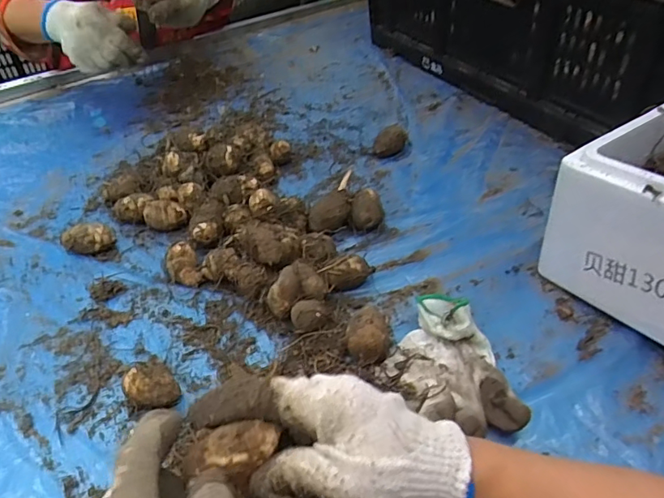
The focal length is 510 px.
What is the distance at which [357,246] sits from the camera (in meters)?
0.591

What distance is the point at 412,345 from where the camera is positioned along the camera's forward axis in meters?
0.475

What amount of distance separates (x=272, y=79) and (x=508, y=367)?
2.215 ft

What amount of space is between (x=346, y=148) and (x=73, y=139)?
1.415 ft

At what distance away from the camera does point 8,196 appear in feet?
2.209

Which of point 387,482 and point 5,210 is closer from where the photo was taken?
point 387,482

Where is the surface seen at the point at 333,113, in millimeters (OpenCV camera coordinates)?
(2, -221, 834)

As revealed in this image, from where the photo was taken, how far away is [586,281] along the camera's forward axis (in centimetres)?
50.8

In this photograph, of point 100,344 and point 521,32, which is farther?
point 521,32

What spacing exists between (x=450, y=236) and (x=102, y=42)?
56.1 centimetres

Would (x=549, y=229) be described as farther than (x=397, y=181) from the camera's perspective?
No

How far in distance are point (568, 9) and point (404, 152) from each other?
0.874 feet

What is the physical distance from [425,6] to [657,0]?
38.7 cm

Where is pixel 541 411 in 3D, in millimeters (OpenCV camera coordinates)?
(174, 135, 433)

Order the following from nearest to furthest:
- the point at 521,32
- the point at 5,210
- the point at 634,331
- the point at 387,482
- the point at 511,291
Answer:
the point at 387,482
the point at 634,331
the point at 511,291
the point at 5,210
the point at 521,32

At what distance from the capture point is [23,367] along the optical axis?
472 mm

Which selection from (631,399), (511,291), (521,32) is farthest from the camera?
(521,32)

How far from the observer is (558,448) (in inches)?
16.35

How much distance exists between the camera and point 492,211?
640 mm

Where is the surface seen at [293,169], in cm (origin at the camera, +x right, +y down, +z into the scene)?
(-5.5, -11.0, 70.9)

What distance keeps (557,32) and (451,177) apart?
9.13 inches

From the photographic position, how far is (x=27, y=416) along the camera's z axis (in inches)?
17.07

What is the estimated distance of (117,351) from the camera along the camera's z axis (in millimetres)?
484
